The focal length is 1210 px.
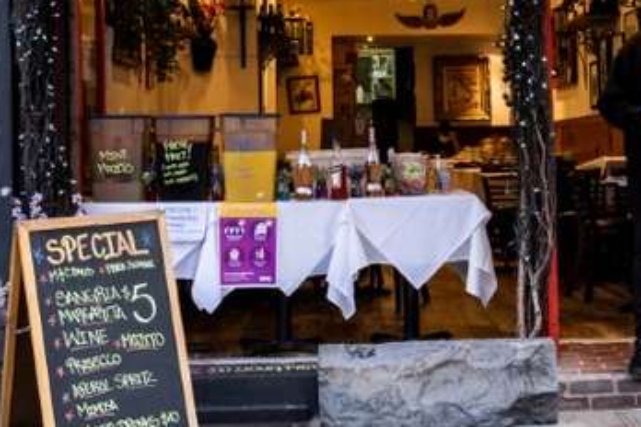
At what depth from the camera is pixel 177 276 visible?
5995mm

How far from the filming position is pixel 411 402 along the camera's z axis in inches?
216

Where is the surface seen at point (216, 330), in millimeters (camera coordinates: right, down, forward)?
(-598, 669, 7023)

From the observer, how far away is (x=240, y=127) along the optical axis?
607 cm

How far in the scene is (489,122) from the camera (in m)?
16.5

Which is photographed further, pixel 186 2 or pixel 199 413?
pixel 186 2

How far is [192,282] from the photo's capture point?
598cm

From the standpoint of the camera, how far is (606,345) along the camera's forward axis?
6.48 metres

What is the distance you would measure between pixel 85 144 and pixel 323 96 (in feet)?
30.3

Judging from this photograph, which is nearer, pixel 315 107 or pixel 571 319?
pixel 571 319

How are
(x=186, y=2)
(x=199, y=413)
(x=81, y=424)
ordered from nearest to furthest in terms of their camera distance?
1. (x=81, y=424)
2. (x=199, y=413)
3. (x=186, y=2)

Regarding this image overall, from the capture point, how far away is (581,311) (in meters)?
7.64

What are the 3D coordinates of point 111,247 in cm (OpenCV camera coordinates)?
(-85, 14, 493)

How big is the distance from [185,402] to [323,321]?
251 centimetres

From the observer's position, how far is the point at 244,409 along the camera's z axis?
19.1 feet

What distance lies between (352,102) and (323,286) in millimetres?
8356

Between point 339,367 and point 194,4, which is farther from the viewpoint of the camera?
point 194,4

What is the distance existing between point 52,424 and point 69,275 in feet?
1.90

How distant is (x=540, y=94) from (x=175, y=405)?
225 cm

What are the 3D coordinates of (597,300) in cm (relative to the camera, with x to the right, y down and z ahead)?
(183, 57, 805)

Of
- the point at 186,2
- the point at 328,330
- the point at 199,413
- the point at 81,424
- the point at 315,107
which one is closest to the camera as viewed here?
the point at 81,424

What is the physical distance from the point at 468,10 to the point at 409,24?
0.86 meters

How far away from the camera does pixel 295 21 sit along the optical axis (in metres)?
13.5
